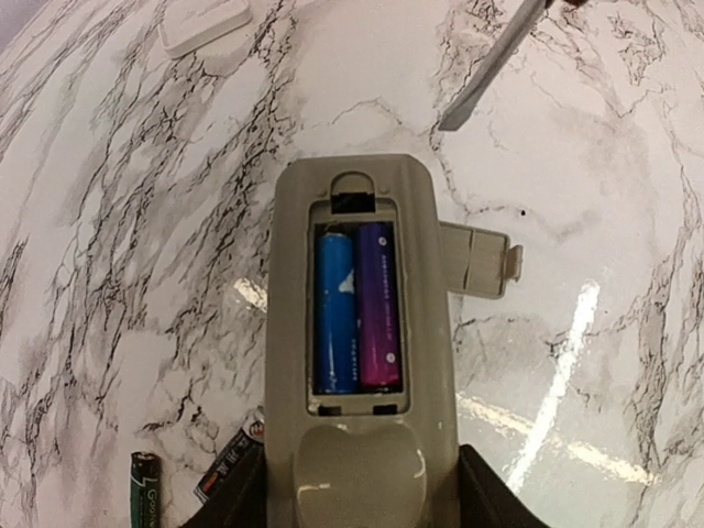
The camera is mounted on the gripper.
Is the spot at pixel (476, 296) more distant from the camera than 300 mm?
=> no
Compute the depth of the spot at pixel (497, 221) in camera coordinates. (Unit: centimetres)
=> Roughly 12.9 cm.
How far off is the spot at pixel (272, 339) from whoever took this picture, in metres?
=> I'd say 0.091 m.
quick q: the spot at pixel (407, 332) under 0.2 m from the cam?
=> yes
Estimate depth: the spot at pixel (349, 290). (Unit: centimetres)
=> Around 9.4 cm.
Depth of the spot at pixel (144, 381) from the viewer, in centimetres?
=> I'd estimate 12.4 cm.
